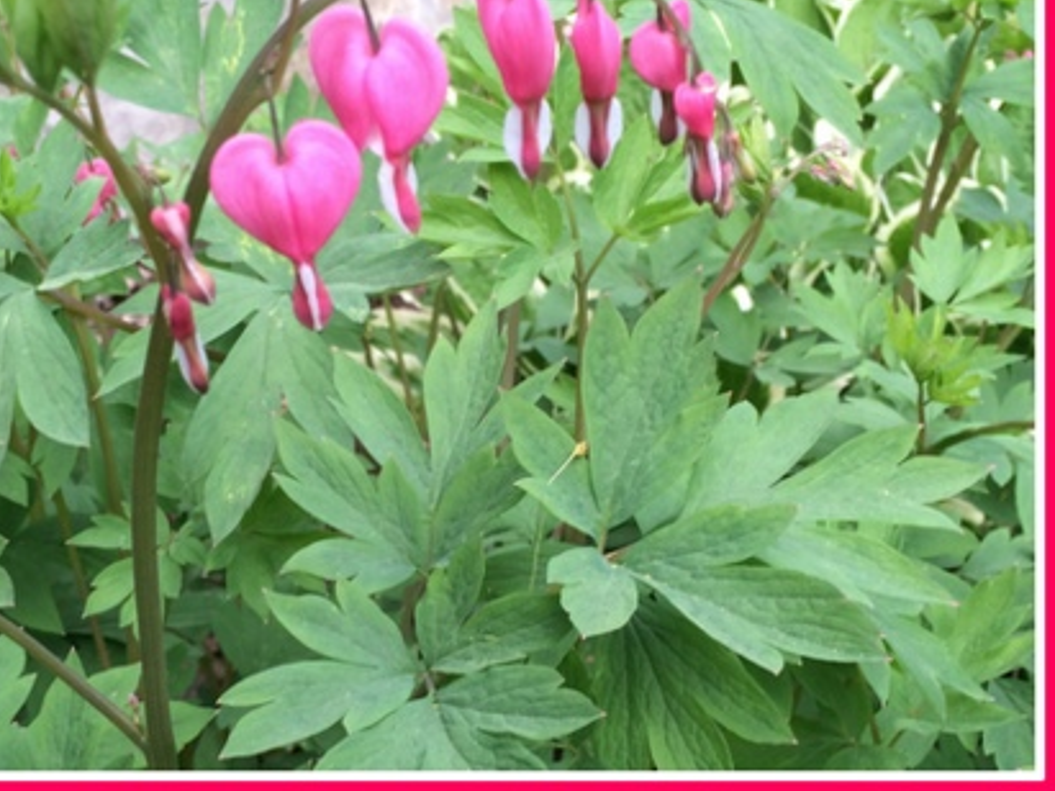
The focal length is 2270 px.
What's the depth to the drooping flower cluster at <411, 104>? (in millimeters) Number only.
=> 430
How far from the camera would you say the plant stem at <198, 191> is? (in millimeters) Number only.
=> 436
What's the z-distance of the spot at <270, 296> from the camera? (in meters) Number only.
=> 0.489
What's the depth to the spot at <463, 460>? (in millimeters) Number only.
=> 471
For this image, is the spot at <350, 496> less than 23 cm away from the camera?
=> no
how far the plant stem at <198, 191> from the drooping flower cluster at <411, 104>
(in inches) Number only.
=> 1.8
